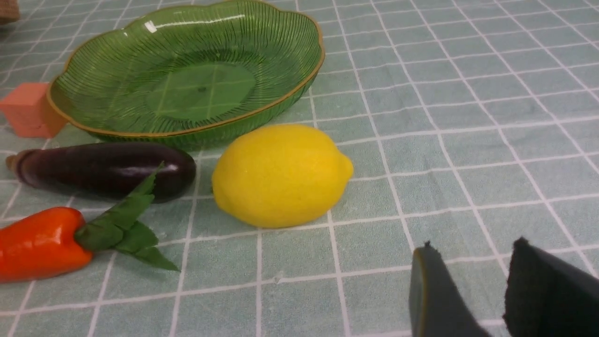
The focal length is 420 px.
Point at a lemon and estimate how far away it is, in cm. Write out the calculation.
Pixel: (281, 176)
Edge pixels: (212, 176), (352, 176)
Size in pixels = 352 − 212 = 140 px
Physical size ≈ 9.0 cm
Distance = focal length × physical size ÷ size in pixels = 420 × 9.0 ÷ 140 = 27.0 cm
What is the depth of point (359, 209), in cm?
29.3
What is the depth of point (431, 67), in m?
0.424
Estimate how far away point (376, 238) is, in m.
0.273
